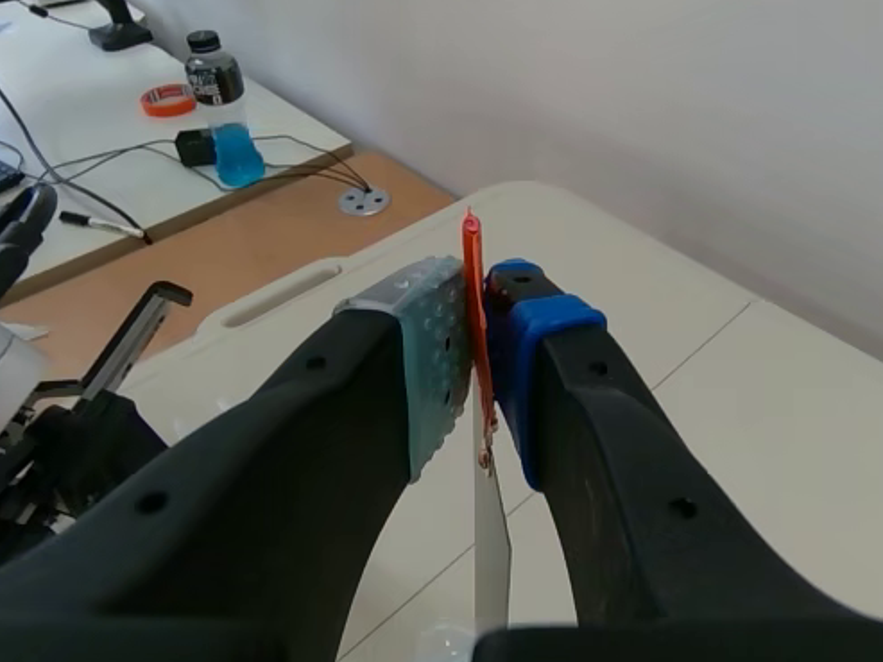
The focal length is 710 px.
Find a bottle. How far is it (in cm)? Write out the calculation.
Location: (215, 77)
Endpoints: (199, 30), (249, 184)
Size in pixels = √((249 - 199)² + (184 - 30)²) = 162 px
Actual size ≈ 22.7 cm
Distance from the camera = focal length × actual size / size in pixels = 710 × 22.7 / 162 = 99.5 cm
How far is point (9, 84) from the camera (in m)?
1.292
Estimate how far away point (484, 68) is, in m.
0.872
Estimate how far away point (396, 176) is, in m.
1.097
